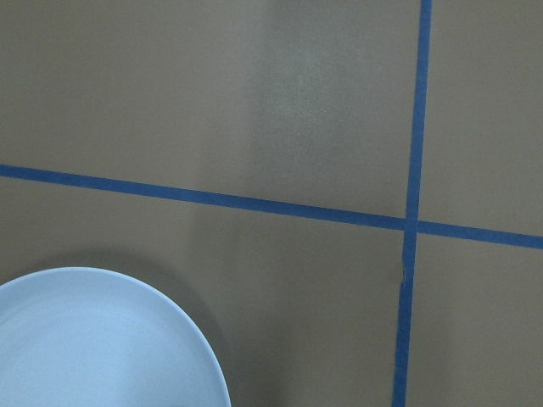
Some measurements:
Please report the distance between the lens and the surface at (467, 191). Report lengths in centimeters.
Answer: 32.1
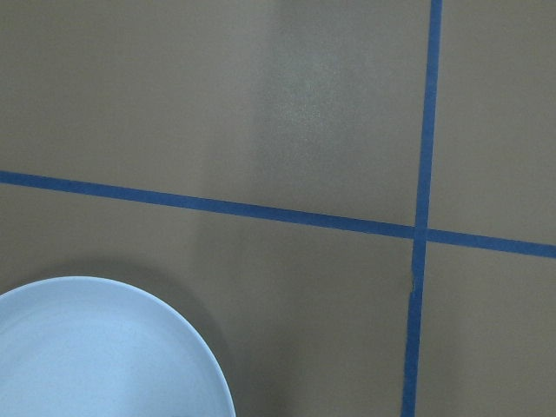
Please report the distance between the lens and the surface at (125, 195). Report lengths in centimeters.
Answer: 32.1
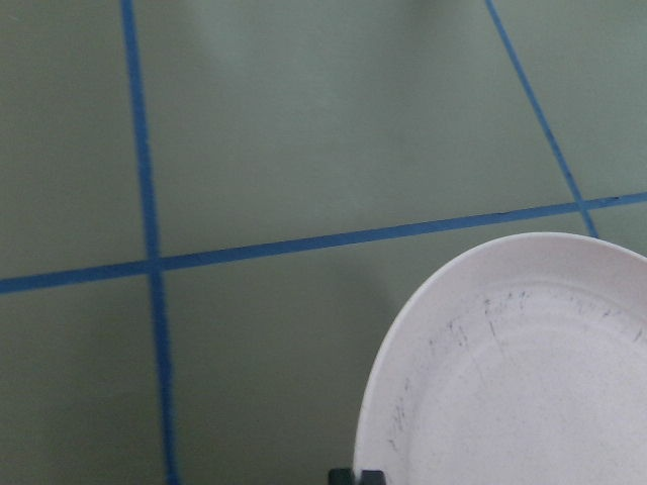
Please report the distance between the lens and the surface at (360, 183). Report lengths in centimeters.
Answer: 40.2
